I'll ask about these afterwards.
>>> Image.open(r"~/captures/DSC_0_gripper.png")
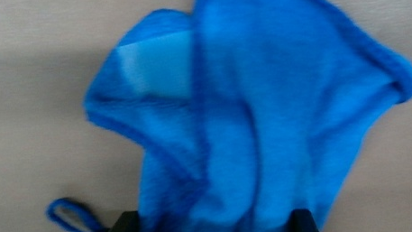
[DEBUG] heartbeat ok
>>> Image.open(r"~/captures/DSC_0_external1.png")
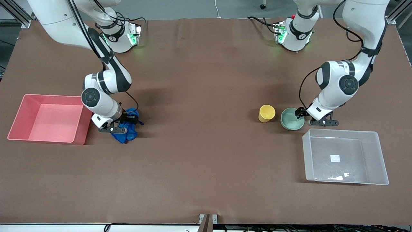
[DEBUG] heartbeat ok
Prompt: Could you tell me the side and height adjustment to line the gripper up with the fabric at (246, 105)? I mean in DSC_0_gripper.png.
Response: right by 1.3 cm and up by 6.0 cm

